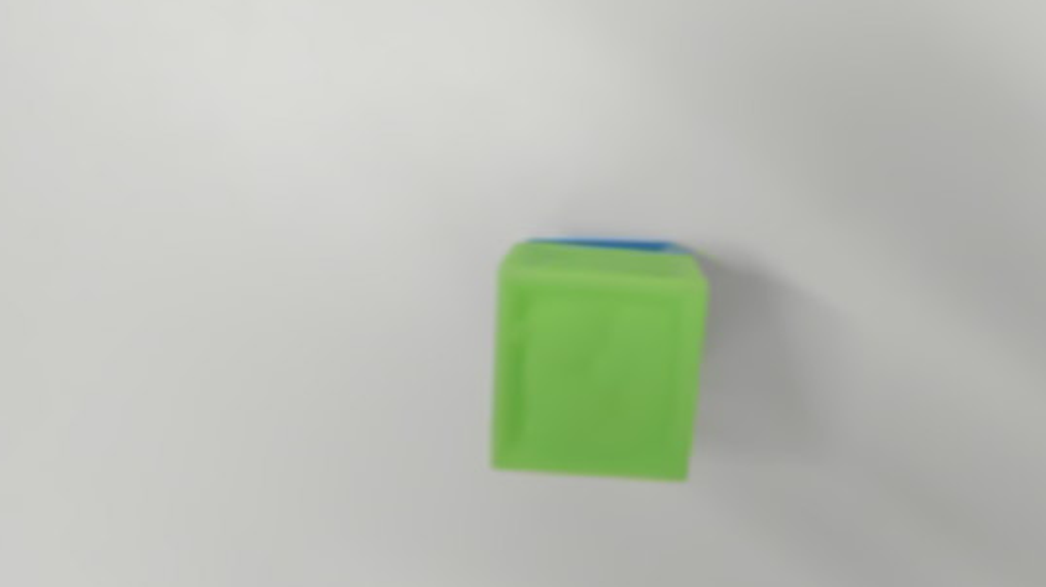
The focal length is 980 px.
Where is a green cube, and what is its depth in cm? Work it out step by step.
Location: (601, 317)
Opposite edges: (496, 352), (698, 363)
Apparent size = sqrt((698 - 496)**2 + (363 - 352)**2) = 202 px
Actual size ~ 5.2 cm
Depth = focal length * actual size / apparent size = 980 * 5.2 / 202 = 25.2 cm
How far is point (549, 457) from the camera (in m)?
0.26
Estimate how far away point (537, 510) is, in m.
0.38
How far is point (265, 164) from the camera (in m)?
0.34
